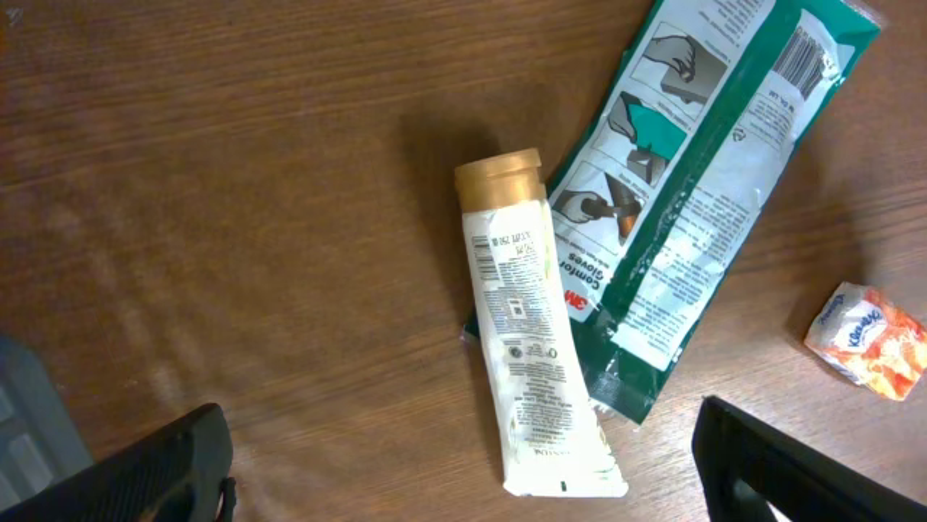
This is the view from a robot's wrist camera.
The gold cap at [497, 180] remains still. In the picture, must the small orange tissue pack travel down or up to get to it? up
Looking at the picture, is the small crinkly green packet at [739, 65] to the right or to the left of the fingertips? right
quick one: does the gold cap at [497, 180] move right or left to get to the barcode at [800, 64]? right
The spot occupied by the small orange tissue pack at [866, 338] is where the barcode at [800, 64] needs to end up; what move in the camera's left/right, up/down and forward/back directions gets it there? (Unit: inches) right: 2.3; down: 6.9; forward: 0.7
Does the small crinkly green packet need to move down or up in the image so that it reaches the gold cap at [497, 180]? down
